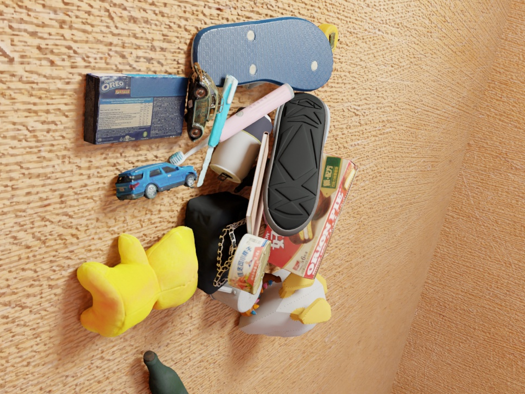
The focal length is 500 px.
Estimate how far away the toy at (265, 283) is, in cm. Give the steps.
Opposite edges: (274, 274), (248, 316)
Actual size ≈ 9.8 cm
Size in pixels = sqrt((274 - 248)^2 + (316 - 274)^2) = 49 px
Distance from the camera = focal length * actual size / size in pixels = 500 * 9.8 / 49 = 100.0 cm
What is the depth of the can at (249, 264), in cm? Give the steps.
Opposite edges: (259, 237), (241, 290)
Actual size ≈ 8.5 cm
Size in pixels = sqrt((259 - 241)^2 + (290 - 237)^2) = 56 px
Distance from the camera = focal length * actual size / size in pixels = 500 * 8.5 / 56 = 75.9 cm
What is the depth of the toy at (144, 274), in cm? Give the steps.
Opposite edges: (77, 278), (198, 278)
Actual size ≈ 17.2 cm
Size in pixels = 198 - 77 = 121 px
Distance from the camera = focal length * actual size / size in pixels = 500 * 17.2 / 121 = 71.1 cm
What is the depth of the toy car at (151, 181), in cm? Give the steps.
Opposite edges: (115, 188), (196, 172)
Actual size ≈ 11.3 cm
Size in pixels = sqrt((196 - 115)^2 + (188 - 172)^2) = 83 px
Distance from the camera = focal length * actual size / size in pixels = 500 * 11.3 / 83 = 68.1 cm
